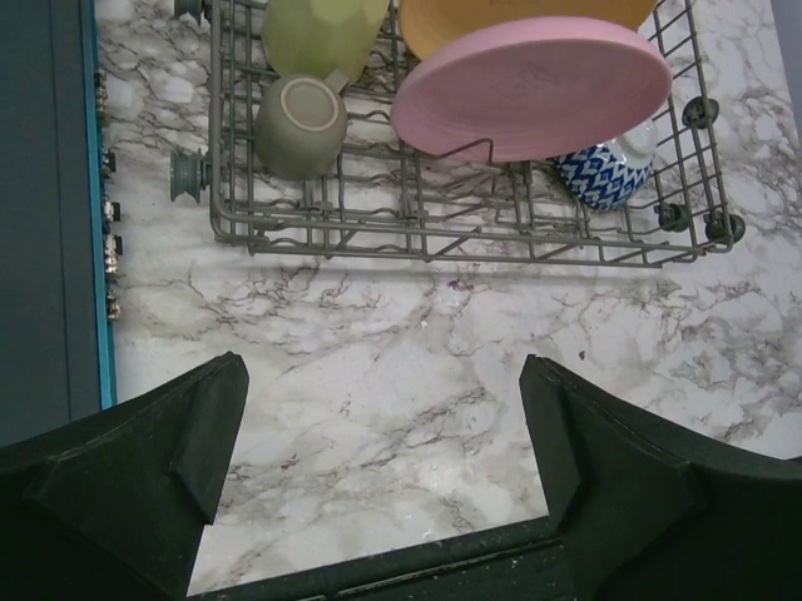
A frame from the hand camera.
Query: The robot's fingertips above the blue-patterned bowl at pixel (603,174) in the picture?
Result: No.
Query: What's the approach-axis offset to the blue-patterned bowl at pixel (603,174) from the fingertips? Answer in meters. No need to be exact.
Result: About 0.31 meters, forward only.
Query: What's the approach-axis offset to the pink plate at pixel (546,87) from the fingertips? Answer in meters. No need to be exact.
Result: About 0.27 meters, forward only.
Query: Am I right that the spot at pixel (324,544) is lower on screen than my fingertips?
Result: Yes.
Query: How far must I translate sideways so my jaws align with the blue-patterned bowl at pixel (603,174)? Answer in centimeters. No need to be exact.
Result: From here, 20 centimeters right.
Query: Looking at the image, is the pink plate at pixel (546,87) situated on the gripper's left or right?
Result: For the pink plate at pixel (546,87), it's right.
